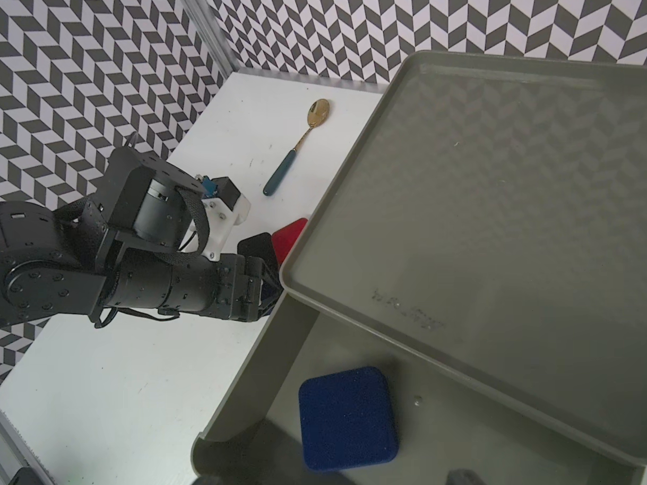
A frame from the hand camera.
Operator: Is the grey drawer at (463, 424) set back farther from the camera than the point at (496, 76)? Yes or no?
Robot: No.
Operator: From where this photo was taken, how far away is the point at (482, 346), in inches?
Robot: Maybe 6.9 in.
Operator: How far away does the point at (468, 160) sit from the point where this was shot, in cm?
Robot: Its depth is about 22.8 cm.
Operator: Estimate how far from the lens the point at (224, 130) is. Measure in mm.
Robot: Maybe 684 mm.
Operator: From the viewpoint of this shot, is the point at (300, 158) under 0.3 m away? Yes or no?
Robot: No.
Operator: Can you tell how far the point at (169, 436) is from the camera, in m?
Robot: Close to 0.411 m.
